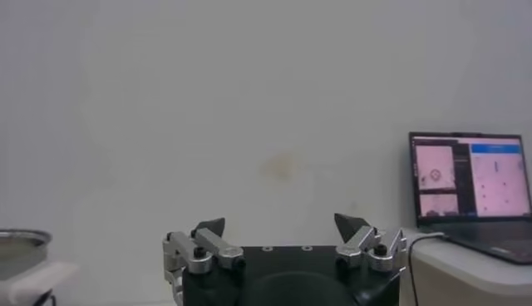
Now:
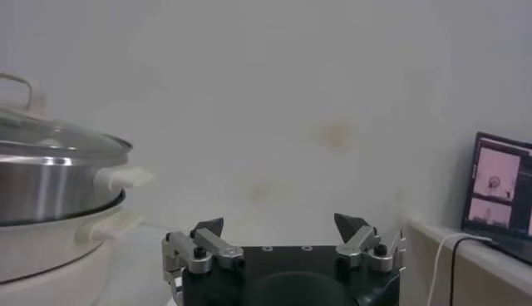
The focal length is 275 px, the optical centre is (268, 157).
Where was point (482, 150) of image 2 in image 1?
[417, 148]
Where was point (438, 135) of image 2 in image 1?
[375, 142]
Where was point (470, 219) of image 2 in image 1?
[424, 215]
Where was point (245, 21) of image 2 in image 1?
[166, 77]
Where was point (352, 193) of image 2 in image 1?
[309, 218]
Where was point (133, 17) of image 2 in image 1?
[50, 96]
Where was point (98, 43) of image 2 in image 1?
[16, 130]
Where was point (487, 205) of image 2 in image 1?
[435, 198]
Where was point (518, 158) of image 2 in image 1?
[449, 148]
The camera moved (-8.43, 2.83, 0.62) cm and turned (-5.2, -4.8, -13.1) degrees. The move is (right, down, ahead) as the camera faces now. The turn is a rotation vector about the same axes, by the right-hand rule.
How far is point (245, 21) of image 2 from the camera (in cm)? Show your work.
Match in image 1: (166, 77)
Lens distortion: small
Corrected for the turn = (166, 77) rotated by (5.2, 4.8, 13.1) degrees = (212, 33)
Parallax in x = 212 - 245 = -33 px
Pixels from centre = 212 - 268 = -56 px
Depth = (focal length × move right - pixels from centre × move ahead) / parallax = (275 × (-8.43) - (-56) × 0.62) / (-33) = (-2318.25 - (-34.72)) / (-33) = -2283.53 / (-33) = 69.2 cm
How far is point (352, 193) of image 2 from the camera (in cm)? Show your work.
Match in image 1: (309, 218)
Lens distortion: small
Corrected for the turn = (309, 218) rotated by (5.2, 4.8, 13.1) degrees = (320, 203)
Parallax in x = 320 - 352 = -32 px
Pixels from centre = 320 - 268 = 52 px
Depth = (focal length × move right - pixels from centre × move ahead) / parallax = (275 × (-8.43) - 52 × 0.62) / (-32) = (-2318.25 - 32.24) / (-32) = -2350.49 / (-32) = 73.5 cm
